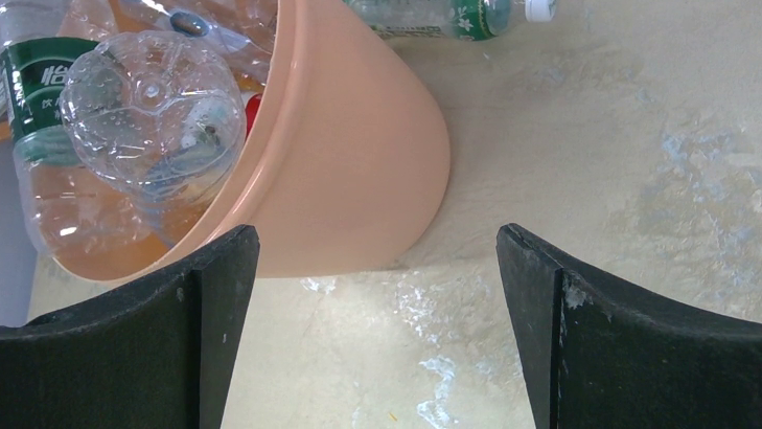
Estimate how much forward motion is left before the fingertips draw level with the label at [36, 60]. 12.9 centimetres
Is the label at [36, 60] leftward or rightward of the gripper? Left
